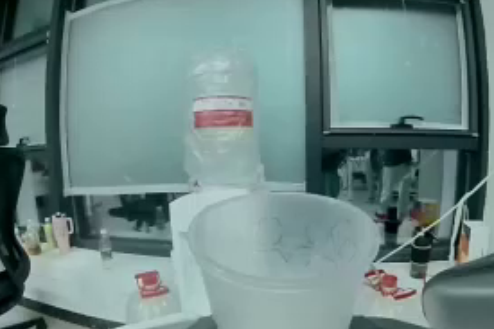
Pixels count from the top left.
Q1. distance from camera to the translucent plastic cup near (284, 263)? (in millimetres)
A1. ~116 millimetres.

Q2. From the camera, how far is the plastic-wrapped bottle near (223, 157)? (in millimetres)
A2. ~856 millimetres.

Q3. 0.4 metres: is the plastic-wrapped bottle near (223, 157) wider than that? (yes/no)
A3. No.

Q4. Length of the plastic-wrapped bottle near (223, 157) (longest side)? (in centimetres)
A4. ~43.4 centimetres.

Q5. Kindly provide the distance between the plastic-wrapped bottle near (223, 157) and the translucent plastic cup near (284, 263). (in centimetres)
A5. ~77.6 centimetres.

